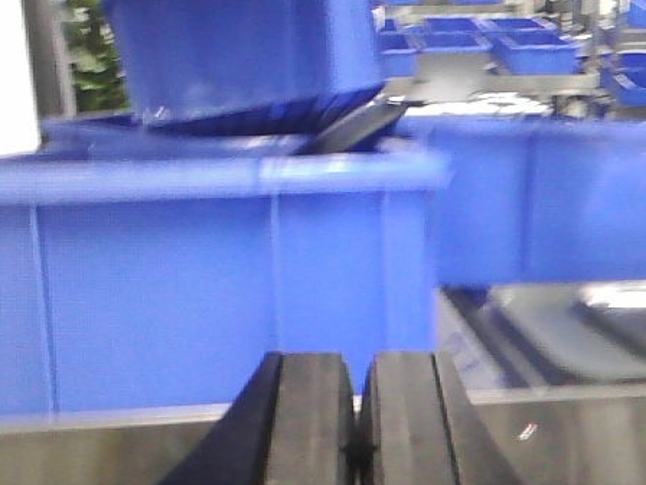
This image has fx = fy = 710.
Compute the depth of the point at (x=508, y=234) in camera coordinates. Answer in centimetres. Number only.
72.3
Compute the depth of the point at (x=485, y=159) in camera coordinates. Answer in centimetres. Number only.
70.2
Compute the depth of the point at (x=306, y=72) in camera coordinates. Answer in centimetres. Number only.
92.9
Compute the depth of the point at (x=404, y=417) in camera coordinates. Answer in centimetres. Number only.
9.7
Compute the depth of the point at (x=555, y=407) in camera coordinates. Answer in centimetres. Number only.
42.0
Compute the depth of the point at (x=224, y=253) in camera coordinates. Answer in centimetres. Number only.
43.8
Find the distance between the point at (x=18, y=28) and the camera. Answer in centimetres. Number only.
109.7
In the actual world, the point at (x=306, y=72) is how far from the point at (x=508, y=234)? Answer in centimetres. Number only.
36.6
